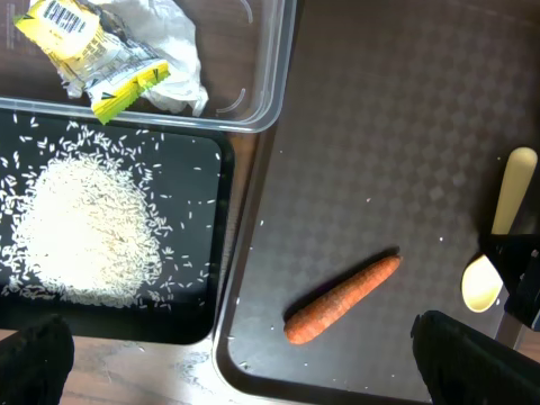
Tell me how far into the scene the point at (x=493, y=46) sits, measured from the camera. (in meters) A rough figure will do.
0.34

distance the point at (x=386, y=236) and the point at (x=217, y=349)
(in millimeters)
195

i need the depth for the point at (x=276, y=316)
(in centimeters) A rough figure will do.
36

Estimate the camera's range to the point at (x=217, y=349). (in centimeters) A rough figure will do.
35

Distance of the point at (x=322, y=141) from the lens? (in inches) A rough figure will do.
13

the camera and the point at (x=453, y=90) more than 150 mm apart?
Yes.

